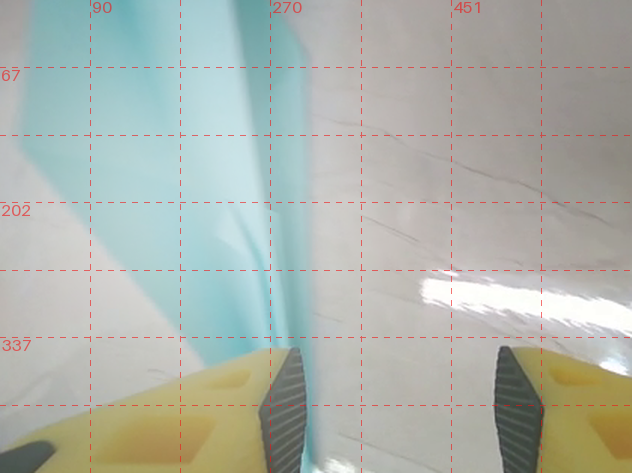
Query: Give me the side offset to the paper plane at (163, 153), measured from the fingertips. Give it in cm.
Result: 6.6 cm to the left
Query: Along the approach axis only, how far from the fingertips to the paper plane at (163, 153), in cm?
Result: about 8.2 cm
